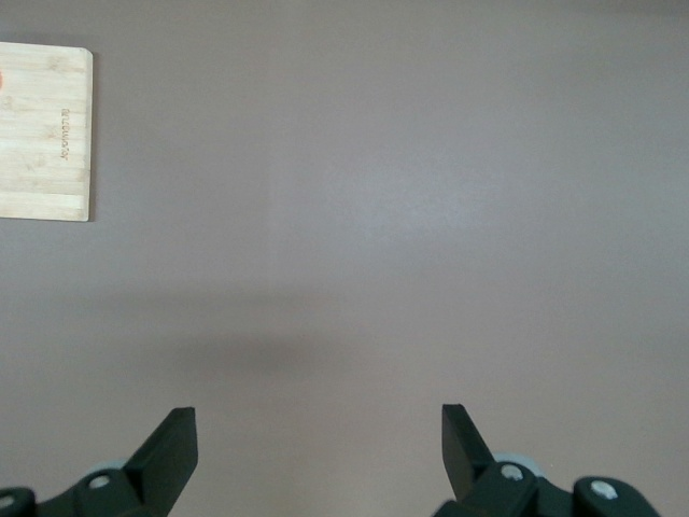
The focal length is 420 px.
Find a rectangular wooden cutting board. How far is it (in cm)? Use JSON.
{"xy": [46, 81], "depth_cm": 57.4}
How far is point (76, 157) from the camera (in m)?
0.58
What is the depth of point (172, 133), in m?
0.60
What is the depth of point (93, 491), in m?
0.10
